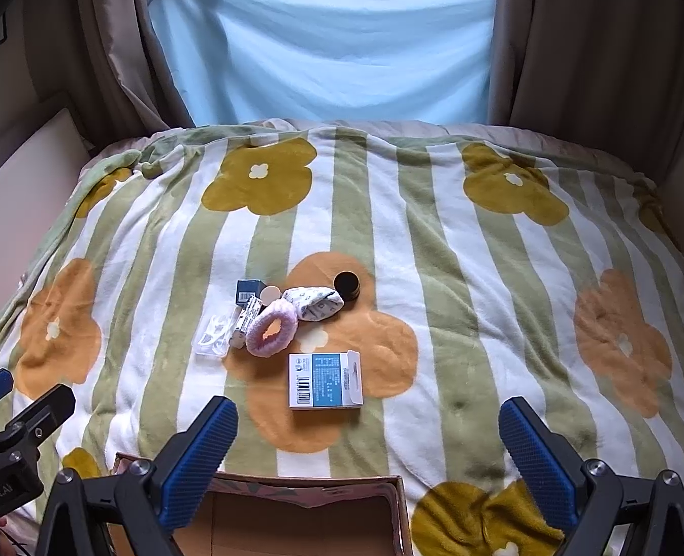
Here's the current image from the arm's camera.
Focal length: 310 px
Depth reading at the blue-and-white carton @ (x=325, y=381), in cm? Return JSON. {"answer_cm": 34.5}
Depth reading at the cardboard box @ (x=401, y=513), in cm? Return JSON. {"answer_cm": 20.3}
Depth reading at pixel (x=504, y=497), in cm? Return JSON. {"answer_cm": 24.9}
Depth reading at pixel (x=339, y=174), in cm? Return JSON. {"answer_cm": 60.5}
Depth reading at pixel (x=384, y=392), in cm? Return JSON. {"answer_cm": 35.3}
